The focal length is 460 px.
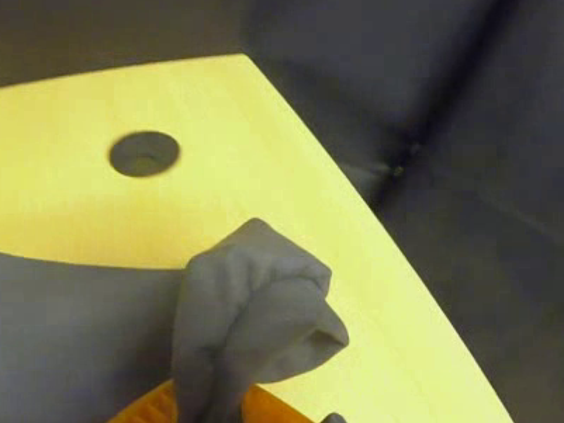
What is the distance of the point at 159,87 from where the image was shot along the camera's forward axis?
1.411 ft

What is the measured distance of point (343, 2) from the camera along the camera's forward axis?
46.2 centimetres

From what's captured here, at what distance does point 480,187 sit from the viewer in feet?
1.778

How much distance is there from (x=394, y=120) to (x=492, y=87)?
0.170 m

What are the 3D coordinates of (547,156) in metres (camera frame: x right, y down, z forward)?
(0.314, -0.066, 0.457)

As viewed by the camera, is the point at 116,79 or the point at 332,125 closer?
the point at 116,79

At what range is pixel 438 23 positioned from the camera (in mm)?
515

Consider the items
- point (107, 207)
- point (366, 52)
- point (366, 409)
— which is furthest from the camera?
point (366, 52)

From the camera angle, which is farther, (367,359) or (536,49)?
(536,49)

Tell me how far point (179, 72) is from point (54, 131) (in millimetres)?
163

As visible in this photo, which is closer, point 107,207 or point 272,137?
point 107,207

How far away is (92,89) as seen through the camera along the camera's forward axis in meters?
0.410

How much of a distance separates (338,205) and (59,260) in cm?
21.6

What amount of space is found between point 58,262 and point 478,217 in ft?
1.638

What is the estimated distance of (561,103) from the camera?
42.2 cm

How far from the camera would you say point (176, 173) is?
1.154 feet

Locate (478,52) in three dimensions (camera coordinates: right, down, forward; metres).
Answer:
(0.251, -0.214, 0.487)

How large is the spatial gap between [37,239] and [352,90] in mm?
451

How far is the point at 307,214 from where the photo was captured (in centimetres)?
34.7

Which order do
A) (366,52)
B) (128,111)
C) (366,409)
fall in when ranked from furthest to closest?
(366,52) → (128,111) → (366,409)

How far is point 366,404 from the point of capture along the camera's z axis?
24.1 cm

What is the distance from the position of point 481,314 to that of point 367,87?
0.386m

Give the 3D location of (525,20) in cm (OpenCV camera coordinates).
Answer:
(29.0, -23.7, 41.7)
